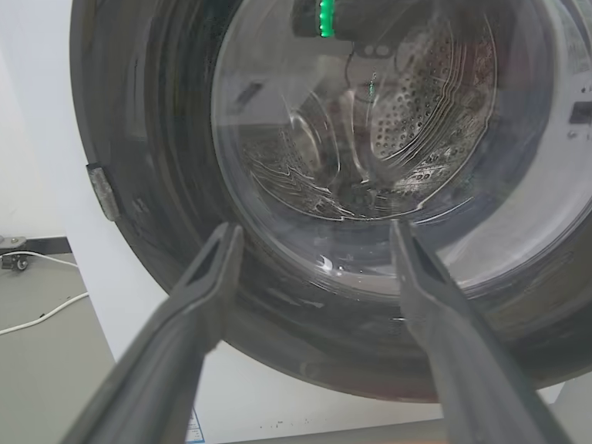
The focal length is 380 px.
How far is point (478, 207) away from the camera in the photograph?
1.310ft

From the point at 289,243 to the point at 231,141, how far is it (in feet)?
0.397

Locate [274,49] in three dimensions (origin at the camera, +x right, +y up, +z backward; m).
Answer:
(-0.018, 0.146, -0.319)

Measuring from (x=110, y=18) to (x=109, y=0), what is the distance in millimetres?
11

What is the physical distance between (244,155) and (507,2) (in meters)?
0.268

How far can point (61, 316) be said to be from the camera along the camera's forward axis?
0.852 metres

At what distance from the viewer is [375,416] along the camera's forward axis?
0.538 metres

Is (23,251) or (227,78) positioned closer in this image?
(227,78)

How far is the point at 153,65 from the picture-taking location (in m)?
0.281

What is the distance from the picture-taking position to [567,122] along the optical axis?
34.0 cm

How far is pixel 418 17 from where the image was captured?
31.5 cm

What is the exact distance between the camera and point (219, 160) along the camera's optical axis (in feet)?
1.145

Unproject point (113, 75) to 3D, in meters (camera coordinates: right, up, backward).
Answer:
(-0.131, 0.106, -0.277)

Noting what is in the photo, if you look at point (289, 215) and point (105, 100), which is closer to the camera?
point (105, 100)

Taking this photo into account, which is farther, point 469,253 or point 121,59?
point 469,253

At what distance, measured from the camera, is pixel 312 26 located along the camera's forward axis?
1.022ft

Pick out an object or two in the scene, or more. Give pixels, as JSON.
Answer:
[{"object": "perforated steel drum", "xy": [404, 129]}]

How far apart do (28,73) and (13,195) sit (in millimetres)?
833
